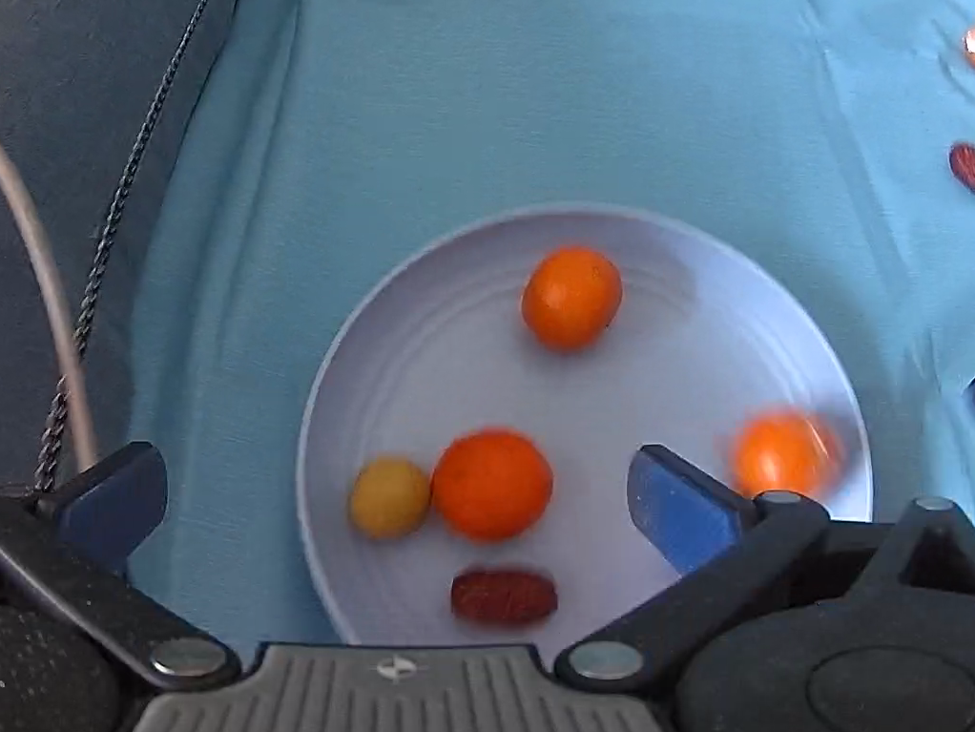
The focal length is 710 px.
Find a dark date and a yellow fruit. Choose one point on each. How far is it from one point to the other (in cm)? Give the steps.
Dark date: at (504, 596), depth ≈ 20.1 cm
Yellow fruit: at (389, 495), depth ≈ 21.6 cm
Offset in the image plane ≈ 4.6 cm
Depth offset = 21.6 − 20.1 = 1.5 cm
Total distance = √(offset in the image plane² + depth offset²) = √(4.6² + 1.5²) = 4.8 cm
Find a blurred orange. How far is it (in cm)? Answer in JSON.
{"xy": [785, 452], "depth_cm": 20.3}
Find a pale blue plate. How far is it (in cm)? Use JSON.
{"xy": [709, 328], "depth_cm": 25.8}
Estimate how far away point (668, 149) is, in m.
0.318
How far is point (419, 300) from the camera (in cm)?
25.7
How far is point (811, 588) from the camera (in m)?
0.081
